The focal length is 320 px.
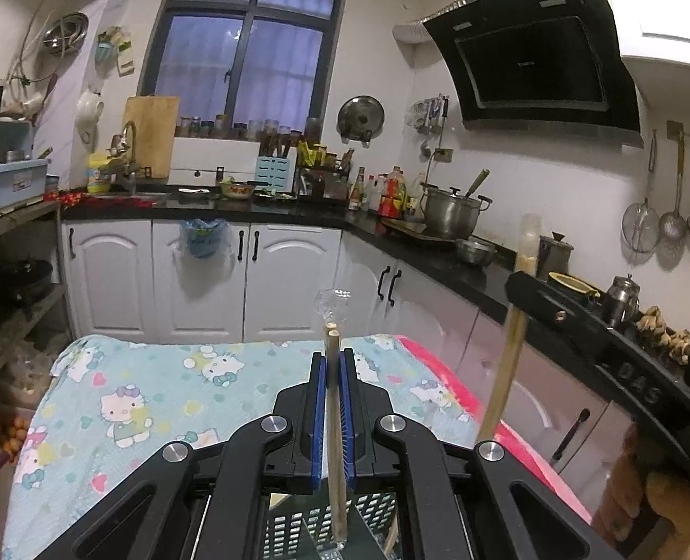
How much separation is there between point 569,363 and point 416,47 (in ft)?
6.999

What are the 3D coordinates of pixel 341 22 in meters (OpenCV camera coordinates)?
(0.005, -1.633, 1.503)

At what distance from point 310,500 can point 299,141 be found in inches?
70.24

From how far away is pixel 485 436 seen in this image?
158 millimetres

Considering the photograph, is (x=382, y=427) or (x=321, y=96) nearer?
(x=382, y=427)

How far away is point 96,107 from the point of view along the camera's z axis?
1.007m

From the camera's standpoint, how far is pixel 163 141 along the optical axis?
53.86 inches

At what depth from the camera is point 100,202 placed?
949 mm

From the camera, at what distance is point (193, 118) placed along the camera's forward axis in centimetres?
146.9

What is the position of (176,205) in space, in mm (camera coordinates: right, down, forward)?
(-673, -304, 1116)

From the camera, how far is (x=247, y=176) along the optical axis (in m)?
1.645

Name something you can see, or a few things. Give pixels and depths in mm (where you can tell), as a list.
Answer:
- black range hood (543, 50)
- clear wrapper (333, 306)
- tabletop (133, 403): 381 mm
- dark window (246, 40)
- black counter (277, 209): 1360 mm
- dark perforated basket (297, 531): 209 mm

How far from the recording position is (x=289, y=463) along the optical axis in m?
0.064

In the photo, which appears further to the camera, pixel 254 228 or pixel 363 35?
pixel 363 35

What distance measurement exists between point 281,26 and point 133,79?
95.7 centimetres

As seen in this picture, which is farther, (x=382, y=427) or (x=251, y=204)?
(x=251, y=204)

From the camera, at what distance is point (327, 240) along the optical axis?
1382 mm

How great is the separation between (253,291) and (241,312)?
0.116 m
